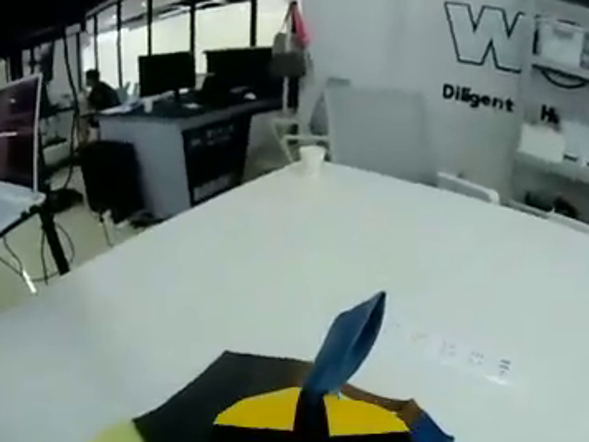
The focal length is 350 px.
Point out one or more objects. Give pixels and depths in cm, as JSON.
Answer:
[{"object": "garment", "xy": [338, 348], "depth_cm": 13.0}]

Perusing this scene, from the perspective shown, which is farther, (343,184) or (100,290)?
(343,184)

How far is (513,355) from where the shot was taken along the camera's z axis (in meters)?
0.391

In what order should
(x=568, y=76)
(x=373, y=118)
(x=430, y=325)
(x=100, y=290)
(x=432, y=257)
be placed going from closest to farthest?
(x=430, y=325), (x=100, y=290), (x=432, y=257), (x=373, y=118), (x=568, y=76)

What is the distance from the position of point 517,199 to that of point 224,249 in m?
2.241

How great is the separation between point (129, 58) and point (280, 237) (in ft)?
17.925

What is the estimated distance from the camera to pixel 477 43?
197.3 centimetres

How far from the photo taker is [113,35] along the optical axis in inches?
184.97

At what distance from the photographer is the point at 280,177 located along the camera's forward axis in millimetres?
997

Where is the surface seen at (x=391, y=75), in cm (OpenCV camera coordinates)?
(69.0, -105.5, 230.6)

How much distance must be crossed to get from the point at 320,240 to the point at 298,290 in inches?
6.23

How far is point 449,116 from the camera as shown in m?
2.283

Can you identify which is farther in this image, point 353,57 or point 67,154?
point 67,154

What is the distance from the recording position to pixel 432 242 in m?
0.672

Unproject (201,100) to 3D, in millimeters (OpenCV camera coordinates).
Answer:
(-709, -917, 2480)

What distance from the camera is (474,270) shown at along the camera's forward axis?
1.900 feet

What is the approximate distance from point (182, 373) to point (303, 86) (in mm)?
2562

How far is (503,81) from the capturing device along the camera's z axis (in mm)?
1967
